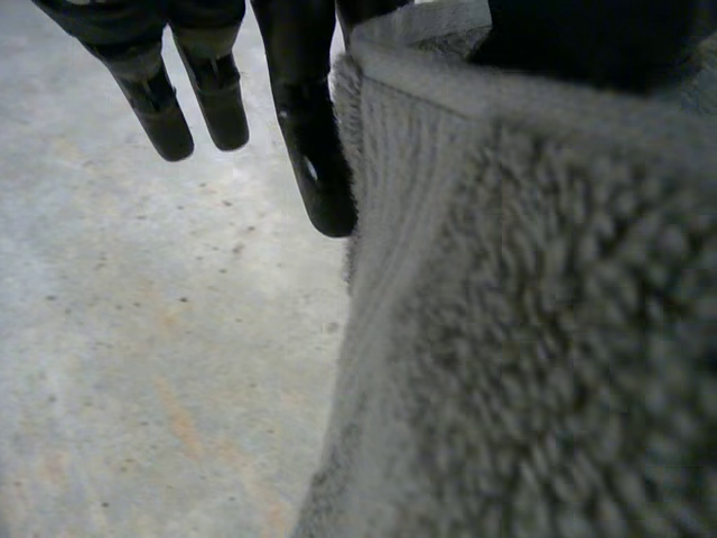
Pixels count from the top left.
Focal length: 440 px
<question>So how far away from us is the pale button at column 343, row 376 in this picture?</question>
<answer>I'd need a view that shows the pale button, and this one doesn't.</answer>
